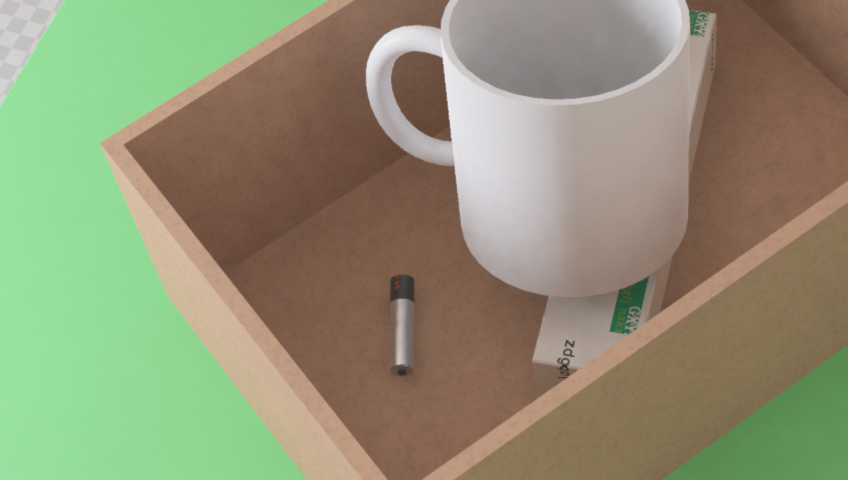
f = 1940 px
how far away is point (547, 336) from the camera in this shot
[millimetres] Looks like 772 millimeters.
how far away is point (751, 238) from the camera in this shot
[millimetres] Looks like 829 millimeters.
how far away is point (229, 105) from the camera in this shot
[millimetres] Looks like 770 millimeters.
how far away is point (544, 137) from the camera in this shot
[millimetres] Looks like 698 millimeters.
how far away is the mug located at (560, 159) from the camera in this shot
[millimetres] Looks like 705 millimeters.
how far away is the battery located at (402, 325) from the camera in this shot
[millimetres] Looks like 814 millimeters.
